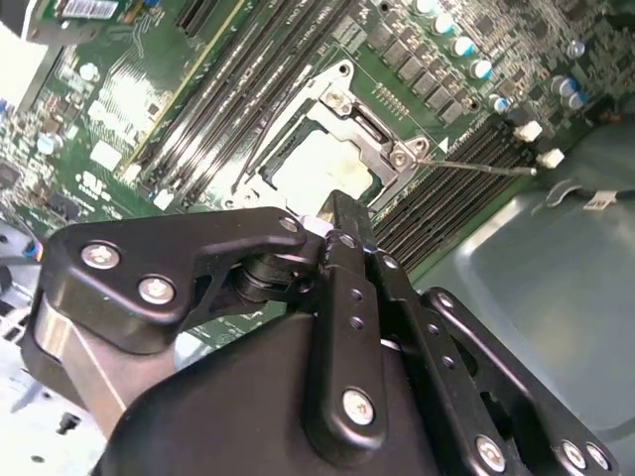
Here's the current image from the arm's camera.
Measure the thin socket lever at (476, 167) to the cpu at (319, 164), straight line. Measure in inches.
3.4 in.
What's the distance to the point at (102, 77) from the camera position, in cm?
19.4 cm.
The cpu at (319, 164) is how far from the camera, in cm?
20.8 cm.
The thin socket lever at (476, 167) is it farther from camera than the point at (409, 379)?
Yes.
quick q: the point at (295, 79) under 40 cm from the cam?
Yes.
